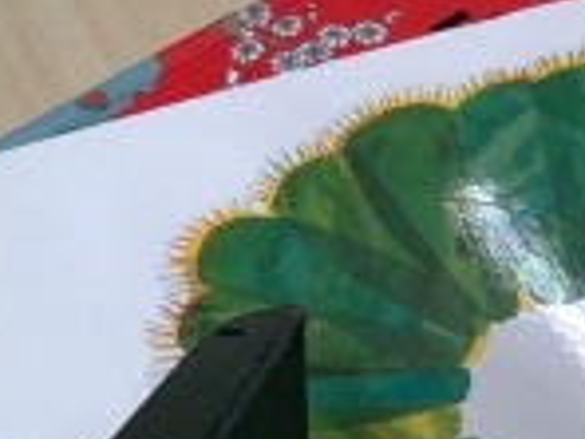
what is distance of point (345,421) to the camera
109 mm
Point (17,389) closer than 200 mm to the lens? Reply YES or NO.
YES
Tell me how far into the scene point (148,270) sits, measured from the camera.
118 mm
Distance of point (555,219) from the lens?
124 mm
